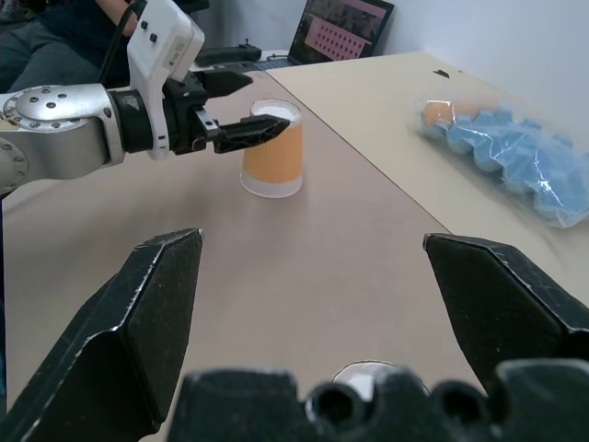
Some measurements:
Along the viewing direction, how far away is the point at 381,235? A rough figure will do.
14 in
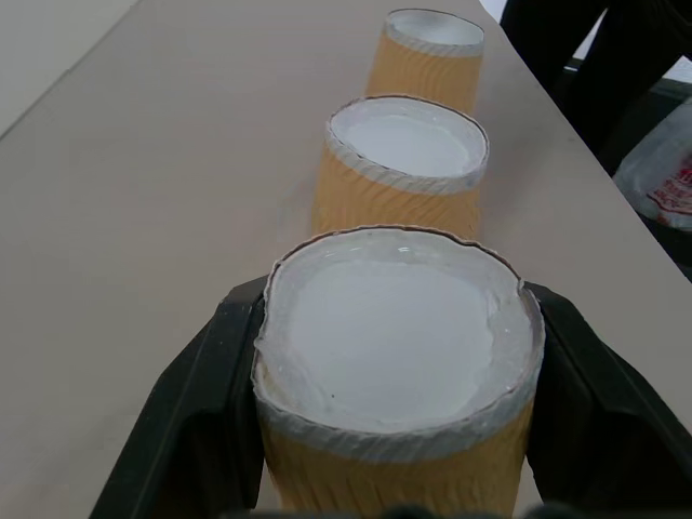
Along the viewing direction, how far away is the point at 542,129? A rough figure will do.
13 in
